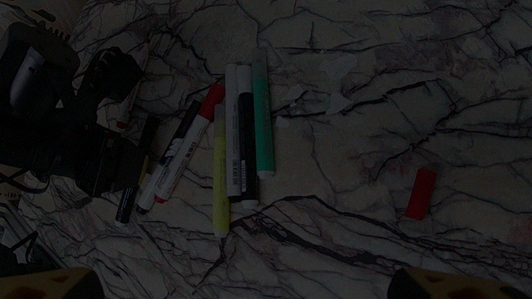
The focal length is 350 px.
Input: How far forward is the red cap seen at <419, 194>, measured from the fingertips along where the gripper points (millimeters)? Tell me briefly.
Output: Estimated 108mm.
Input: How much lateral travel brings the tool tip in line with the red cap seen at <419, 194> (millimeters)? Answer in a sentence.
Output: My estimate is 123mm to the right.
